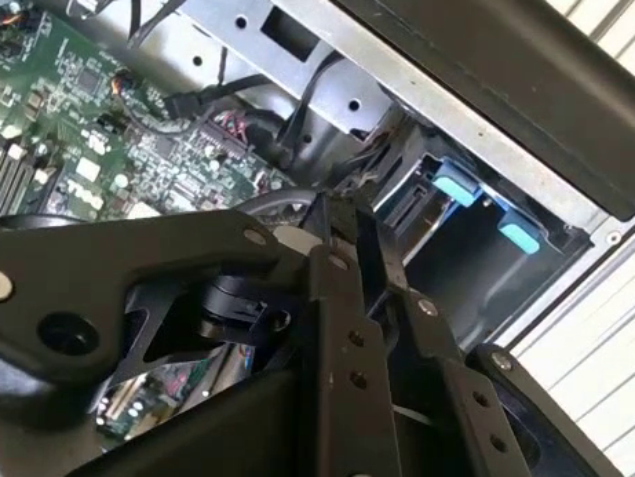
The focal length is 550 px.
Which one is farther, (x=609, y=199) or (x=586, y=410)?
(x=586, y=410)

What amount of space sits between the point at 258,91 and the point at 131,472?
0.303 m

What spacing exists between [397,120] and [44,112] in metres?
0.233

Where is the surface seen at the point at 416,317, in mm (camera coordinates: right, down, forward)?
(22, 18, 121)

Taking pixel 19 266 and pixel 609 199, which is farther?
pixel 609 199

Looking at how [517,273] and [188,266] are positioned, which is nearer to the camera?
[188,266]

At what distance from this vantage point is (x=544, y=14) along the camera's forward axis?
16.8cm

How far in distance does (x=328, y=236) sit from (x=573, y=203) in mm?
97

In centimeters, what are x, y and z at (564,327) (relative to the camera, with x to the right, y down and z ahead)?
(18.2, 6.6, 39.3)

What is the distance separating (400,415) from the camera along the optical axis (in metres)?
0.089

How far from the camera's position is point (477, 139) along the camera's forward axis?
0.181 m

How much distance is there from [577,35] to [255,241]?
5.04 inches

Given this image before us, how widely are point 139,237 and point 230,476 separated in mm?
43

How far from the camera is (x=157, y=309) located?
9.2 cm

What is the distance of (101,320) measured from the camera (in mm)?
72

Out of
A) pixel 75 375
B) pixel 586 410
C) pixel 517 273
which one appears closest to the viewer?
pixel 75 375

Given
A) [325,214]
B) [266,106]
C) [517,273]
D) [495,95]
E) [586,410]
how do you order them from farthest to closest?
1. [586,410]
2. [266,106]
3. [517,273]
4. [495,95]
5. [325,214]

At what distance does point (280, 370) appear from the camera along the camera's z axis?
0.289 ft

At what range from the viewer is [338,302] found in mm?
104

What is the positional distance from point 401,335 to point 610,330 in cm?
33.9

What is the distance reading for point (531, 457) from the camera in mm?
100

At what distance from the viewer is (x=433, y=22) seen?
0.551ft

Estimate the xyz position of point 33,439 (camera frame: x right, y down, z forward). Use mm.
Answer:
(-33, 24, 64)
